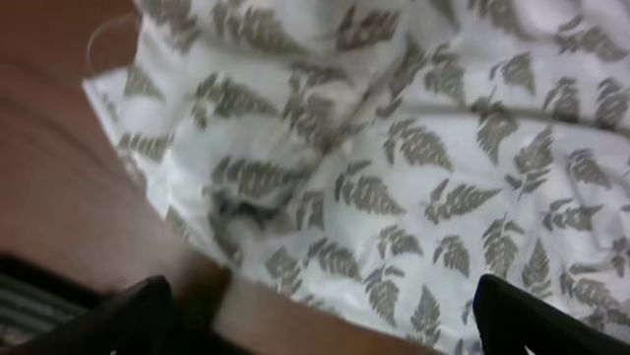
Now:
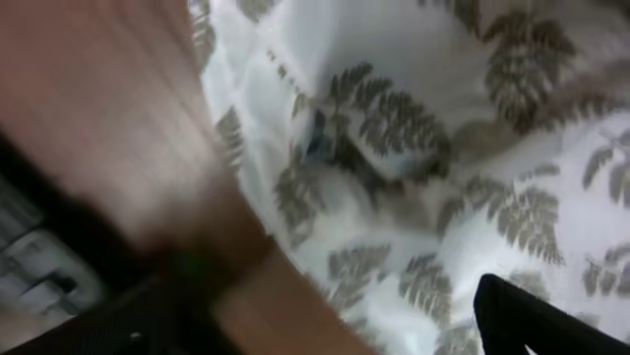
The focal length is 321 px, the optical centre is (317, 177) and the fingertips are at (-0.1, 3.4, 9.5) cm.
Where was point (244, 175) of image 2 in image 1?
[193, 238]
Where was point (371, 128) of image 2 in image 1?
[244, 187]
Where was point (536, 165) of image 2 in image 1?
[349, 166]
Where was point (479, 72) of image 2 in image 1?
[291, 132]
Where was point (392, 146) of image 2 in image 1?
[261, 192]
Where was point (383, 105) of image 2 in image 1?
[245, 172]
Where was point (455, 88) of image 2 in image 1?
[283, 146]
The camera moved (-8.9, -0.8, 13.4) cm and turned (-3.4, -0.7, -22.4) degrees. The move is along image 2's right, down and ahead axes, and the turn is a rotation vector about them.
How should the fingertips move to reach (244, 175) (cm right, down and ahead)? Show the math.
Match in image 1: (193, 238)
Lens distortion: small
With the camera's turn undone = (193, 238) rotated by (3.4, 0.7, 22.4) degrees = (188, 168)
Parallax in x = 188 - 244 = -56 px
Pixels from centre = 188 - 317 = -129 px
Depth = (focal length * move right - pixels from centre * move ahead) / parallax = (321 * (-8.9) - (-129) * 13.4) / (-56) = (-2856.9 - (-1728.6)) / (-56) = -1128.3 / (-56) = 20.1 cm
Right of the camera = (x - centre x) * depth / focal length = (244 - 317) * 20.1 / 321 = -4.6 cm
Down from the camera = (y - centre y) * depth / focal length = (175 - 177) * 20.1 / 321 = -0.1 cm
Offset = (right, down, depth) - fingertips = (-4.6, -0.1, 20.1) - (-0.1, 3.4, 9.5) = (-4.5, -3.5, 10.6) cm
Between the fingers? no
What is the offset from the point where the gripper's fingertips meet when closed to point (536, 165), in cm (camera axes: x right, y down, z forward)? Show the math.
Match in image 1: (349, 166)
Lens distortion: small
With the camera's turn undone = (349, 166) rotated by (3.4, 0.7, 22.4) degrees = (358, 161)
Parallax in x = 358 - 536 = -178 px
Pixels from centre = 358 - 317 = 41 px
Depth = (focal length * move right - pixels from centre * move ahead) / parallax = (321 * (-8.9) - 41 * 13.4) / (-178) = (-2856.9 - 549.4) / (-178) = -3406.3 / (-178) = 19.1 cm
Right of the camera ~ 13.2 cm
Down from the camera ~ -0.8 cm
Offset = (right, down, depth) - fingertips = (13.2, -0.8, 19.1) - (-0.1, 3.4, 9.5) = (13.3, -4.2, 9.6) cm
Between the fingers? no
